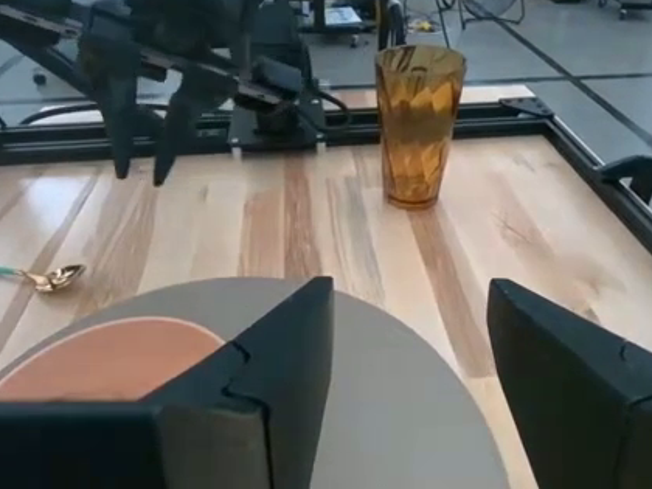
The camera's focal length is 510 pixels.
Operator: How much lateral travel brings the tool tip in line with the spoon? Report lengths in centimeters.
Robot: 28.1 centimetres left
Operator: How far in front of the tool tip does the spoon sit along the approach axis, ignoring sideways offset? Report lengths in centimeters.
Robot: 29.6 centimetres
